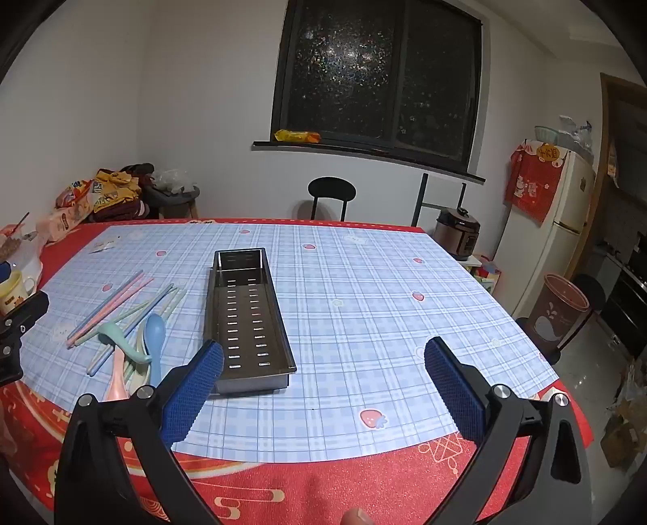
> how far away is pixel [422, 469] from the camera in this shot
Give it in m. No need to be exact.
0.18
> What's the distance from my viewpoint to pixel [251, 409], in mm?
230
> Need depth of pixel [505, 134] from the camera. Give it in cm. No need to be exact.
126
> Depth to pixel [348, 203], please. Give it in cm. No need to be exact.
146
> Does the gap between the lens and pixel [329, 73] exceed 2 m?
no
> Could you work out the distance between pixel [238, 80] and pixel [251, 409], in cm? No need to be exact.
145
